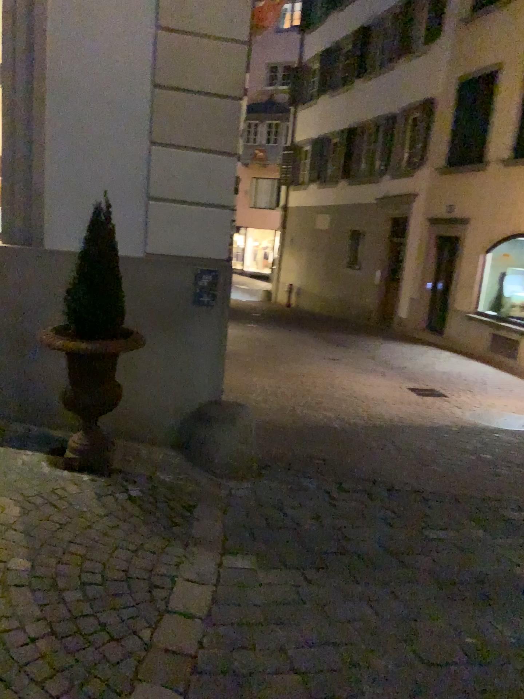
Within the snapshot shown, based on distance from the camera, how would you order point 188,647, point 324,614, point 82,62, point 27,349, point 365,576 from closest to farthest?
1. point 188,647
2. point 324,614
3. point 365,576
4. point 82,62
5. point 27,349

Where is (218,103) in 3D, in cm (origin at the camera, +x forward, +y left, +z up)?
(349, 26, 143)

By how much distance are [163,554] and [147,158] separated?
224 centimetres

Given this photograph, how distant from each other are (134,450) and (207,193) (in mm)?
1648

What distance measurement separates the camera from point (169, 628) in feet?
6.79

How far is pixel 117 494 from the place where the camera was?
118 inches

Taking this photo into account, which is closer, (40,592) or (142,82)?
(40,592)

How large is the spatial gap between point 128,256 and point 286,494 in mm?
1738

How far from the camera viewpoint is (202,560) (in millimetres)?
2590

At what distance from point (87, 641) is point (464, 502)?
254 cm

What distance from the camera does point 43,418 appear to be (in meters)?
3.62

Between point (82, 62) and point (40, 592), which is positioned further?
point (82, 62)

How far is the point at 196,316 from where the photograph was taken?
364cm

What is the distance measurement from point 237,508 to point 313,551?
57 cm

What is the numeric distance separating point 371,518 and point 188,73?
109 inches

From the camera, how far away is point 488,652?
2.17m

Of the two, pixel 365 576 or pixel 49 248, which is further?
pixel 49 248

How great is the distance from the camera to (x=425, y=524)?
10.7 ft

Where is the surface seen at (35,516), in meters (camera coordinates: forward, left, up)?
(2.61, 1.01, -0.78)

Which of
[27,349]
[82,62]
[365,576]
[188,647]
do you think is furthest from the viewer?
[27,349]

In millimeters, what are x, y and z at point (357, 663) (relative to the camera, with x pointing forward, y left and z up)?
(2018, -336, -1118)

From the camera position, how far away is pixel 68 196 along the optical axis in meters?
3.42

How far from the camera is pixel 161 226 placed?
3.54 meters
